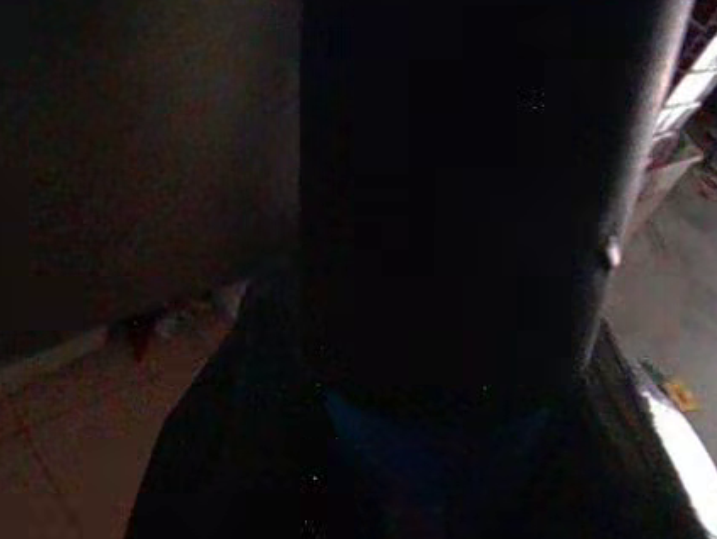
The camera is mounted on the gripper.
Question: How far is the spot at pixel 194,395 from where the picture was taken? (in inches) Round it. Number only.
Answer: 3

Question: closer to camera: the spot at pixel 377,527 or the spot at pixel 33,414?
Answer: spot at pixel 377,527

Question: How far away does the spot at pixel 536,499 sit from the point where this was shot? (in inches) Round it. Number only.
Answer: 3

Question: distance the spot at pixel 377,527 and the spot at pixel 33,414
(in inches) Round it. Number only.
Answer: 38

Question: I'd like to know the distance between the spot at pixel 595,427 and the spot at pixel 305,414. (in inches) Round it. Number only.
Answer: 1

